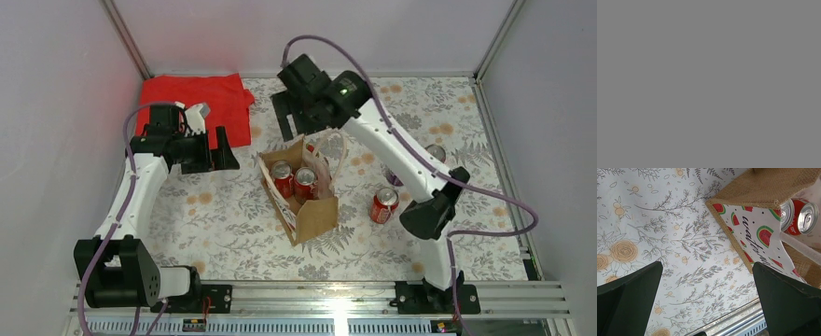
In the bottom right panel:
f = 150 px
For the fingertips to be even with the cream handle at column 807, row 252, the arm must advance 1.1 centimeters.
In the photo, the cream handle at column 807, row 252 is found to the right of the gripper.
